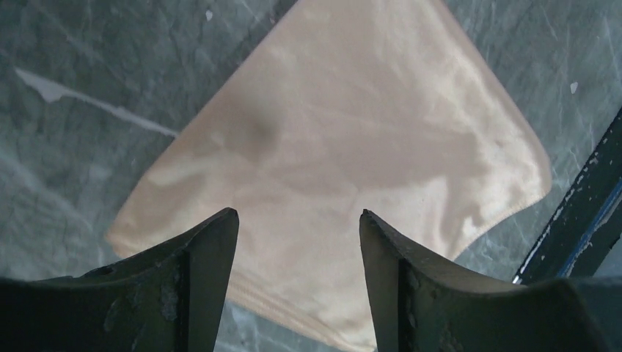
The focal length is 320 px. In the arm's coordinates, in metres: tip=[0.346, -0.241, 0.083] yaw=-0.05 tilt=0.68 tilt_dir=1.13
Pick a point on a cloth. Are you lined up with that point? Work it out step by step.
Cloth: pixel (364, 117)
Where the gripper would land, going straight down: (270, 177)
Offset right in the picture ≈ 0.066 m
Offset up in the picture ≈ 0.039 m
Picture right, in the arm's axes = (cos(yaw), sin(yaw)) = (cos(-0.05), sin(-0.05)) = (0.999, -0.050)
Picture up, in the arm's axes = (-sin(yaw), cos(yaw)) = (0.050, 0.999)
Move = offset right * picture right + offset up * picture up = 0.066 * (0.999, -0.050) + 0.039 * (0.050, 0.999) = (0.068, 0.036) m
New position = tip + move = (0.346, -0.241) + (0.068, 0.036) = (0.414, -0.205) m
Distance to move = sqrt(0.068^2 + 0.036^2) = 0.077 m
Lined up (within 0.02 m)? 0.077 >= 0.02, so no
